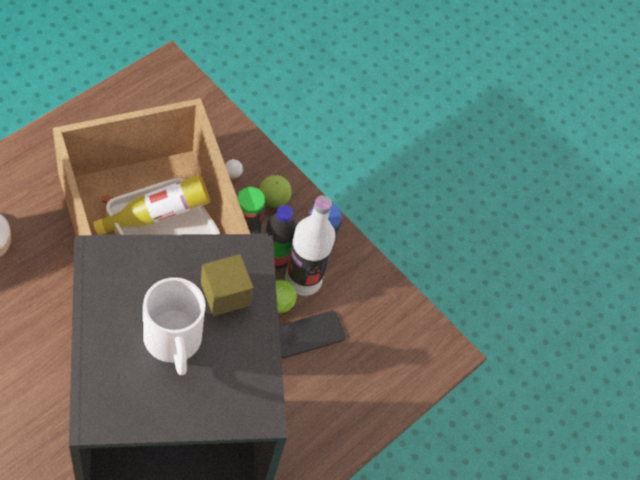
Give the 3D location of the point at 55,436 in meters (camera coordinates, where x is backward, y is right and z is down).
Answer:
(-2.049, -0.487, 0.362)

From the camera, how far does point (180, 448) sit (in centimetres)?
173.2

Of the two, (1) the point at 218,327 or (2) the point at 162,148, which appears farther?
(2) the point at 162,148

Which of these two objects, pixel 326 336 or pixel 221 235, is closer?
pixel 221 235

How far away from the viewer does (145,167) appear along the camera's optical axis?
2.359 meters

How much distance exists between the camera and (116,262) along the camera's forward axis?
1524 mm

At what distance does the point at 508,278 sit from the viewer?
3401 mm

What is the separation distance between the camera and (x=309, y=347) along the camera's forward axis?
219.8 cm

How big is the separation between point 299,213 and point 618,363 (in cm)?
139.5

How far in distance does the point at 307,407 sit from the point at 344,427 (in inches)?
3.17

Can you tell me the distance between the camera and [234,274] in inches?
58.25

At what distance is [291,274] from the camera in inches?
87.29

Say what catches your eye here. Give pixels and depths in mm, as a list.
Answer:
- mug (173,313): 1494 mm
- bottle (282,234): 2171 mm

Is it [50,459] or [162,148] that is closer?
[50,459]

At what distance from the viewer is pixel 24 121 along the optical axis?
3.446m

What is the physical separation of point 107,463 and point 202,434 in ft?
1.141

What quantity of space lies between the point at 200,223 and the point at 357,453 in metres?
0.566

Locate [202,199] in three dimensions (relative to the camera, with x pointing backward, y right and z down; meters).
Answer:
(-2.196, -0.232, -0.080)
